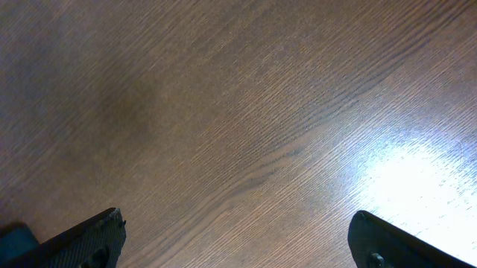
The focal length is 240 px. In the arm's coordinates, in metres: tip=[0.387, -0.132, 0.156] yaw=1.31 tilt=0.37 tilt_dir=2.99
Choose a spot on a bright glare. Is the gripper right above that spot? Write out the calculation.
Bright glare: pixel (417, 179)
Spot straight below the gripper: (243, 156)
Offset right in the image ≈ 0.185 m
Offset up in the image ≈ -0.021 m
Image right, in the arm's axes = (cos(yaw), sin(yaw)) = (cos(1.31), sin(1.31)) = (0.258, 0.966)
Image up, in the arm's axes = (-sin(yaw), cos(yaw)) = (-0.966, 0.258)
Move = offset right * image right + offset up * image up = 0.185 * (0.258, 0.966) + (-0.021) * (-0.966, 0.258) = (0.068, 0.173) m
Goal = tip + move = (0.387, -0.132) + (0.068, 0.173) = (0.455, 0.041) m
Distance to move = sqrt(0.068^2 + 0.173^2) = 0.186 m
Lined up (within 0.02 m)? 0.186 >= 0.02, so no
